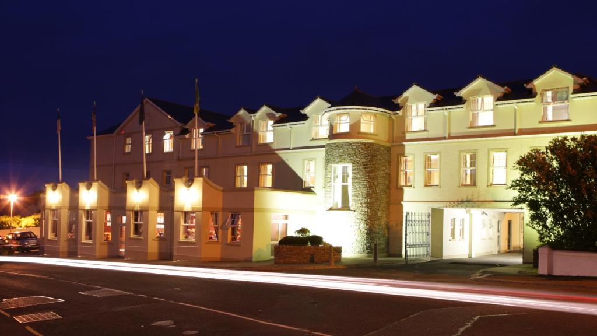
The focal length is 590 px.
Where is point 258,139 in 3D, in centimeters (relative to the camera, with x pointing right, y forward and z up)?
(-261, 3862, 185)

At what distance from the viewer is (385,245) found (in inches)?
1293

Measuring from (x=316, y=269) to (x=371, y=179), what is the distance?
7688 mm

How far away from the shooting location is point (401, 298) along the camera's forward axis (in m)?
16.0

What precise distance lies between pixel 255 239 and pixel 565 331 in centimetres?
2056

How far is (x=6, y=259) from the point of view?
120ft

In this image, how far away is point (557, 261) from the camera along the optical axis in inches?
853

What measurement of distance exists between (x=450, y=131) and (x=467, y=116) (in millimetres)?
1191

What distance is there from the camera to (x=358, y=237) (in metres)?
32.2

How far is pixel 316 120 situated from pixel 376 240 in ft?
27.6

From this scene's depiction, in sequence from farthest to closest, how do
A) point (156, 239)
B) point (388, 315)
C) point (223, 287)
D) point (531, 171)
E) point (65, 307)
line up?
1. point (156, 239)
2. point (531, 171)
3. point (223, 287)
4. point (65, 307)
5. point (388, 315)

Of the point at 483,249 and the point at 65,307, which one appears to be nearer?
the point at 65,307

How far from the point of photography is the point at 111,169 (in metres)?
47.6

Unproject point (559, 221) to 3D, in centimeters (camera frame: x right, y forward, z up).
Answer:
(1007, 2281, -206)

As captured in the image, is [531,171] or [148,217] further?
[148,217]

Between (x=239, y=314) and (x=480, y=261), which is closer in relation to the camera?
(x=239, y=314)

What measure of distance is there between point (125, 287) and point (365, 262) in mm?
13111

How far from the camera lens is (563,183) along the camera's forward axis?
22.4 meters

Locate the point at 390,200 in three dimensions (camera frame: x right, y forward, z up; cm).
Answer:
(524, 3350, -183)

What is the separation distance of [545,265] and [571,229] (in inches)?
71.1

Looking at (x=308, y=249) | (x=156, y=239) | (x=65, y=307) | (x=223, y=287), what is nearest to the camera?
(x=65, y=307)

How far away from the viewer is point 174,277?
2269 centimetres

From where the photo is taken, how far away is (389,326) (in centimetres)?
1203
